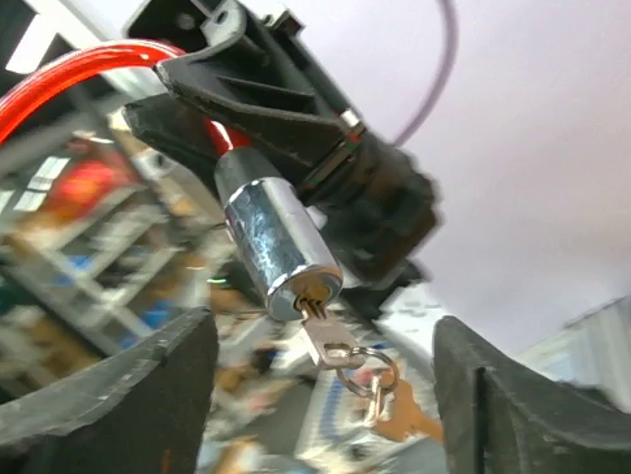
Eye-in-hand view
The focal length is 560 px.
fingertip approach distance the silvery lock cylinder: 19 mm
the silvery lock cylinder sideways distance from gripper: left by 11 mm
